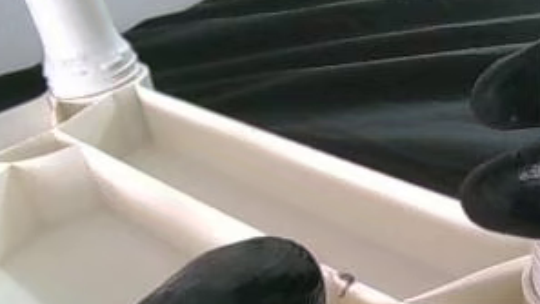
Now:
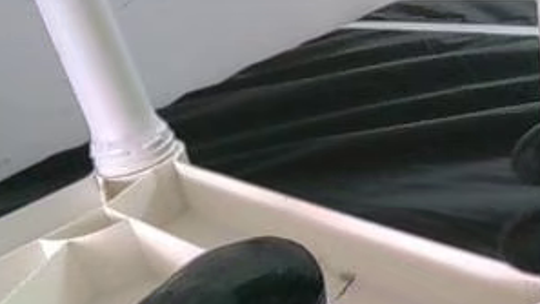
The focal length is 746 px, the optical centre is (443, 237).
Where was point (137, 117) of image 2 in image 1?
[96, 34]
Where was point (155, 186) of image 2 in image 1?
[113, 111]
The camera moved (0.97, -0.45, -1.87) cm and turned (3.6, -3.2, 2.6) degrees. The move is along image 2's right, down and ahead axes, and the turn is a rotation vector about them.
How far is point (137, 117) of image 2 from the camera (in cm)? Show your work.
In image 1: (96, 34)
Lens distortion: small
Without the rotation = (96, 34) rotated by (-3.6, 3.2, -2.6) degrees = (142, 102)
Shift in y = 102 - 117 = -15 px
Pixels from centre = 102 - 237 = -135 px
Depth = (focal length * move down - pixels from centre * move ahead) / shift = (746 * (-0.45) - (-135) * (-1.87)) / (-15) = (-335.7 - 252.45) / (-15) = -588.15 / (-15) = 39.2 cm
